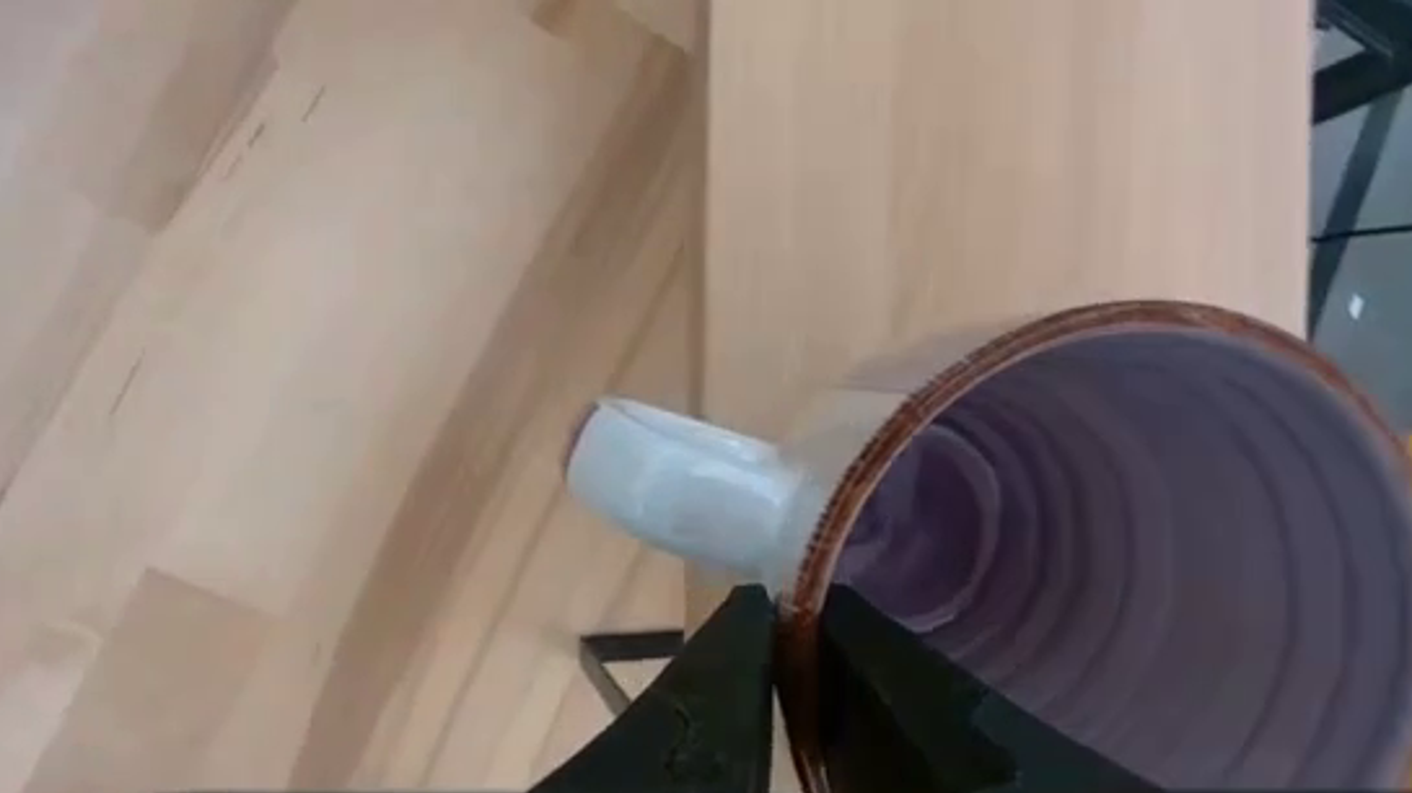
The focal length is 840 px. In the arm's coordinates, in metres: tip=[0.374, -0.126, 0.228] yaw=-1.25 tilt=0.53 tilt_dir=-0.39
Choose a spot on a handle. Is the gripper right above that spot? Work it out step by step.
Handle: at (674, 496)
Going straight down, the gripper lands at: (535, 539)
Offset right in the image ≈ -0.011 m, ignoring height (the point only appears right of the landing spot because of the viewpoint)
Offset up in the image ≈ 0.015 m
Image right, in the arm's axes = (cos(yaw), sin(yaw)) = (cos(-1.25), sin(-1.25)) = (0.315, -0.949)
Image up, in the arm's axes = (-sin(yaw), cos(yaw)) = (0.949, 0.315)
Move = offset right * image right + offset up * image up = -0.011 * (0.315, -0.949) + 0.015 * (0.949, 0.315) = (0.011, 0.015) m
New position = tip + move = (0.374, -0.126) + (0.011, 0.015) = (0.385, -0.111) m
Length of the move = sqrt(0.011^2 + 0.015^2) = 0.019 m
Lined up (within 0.02 m)? 0.019 < 0.02, so yes
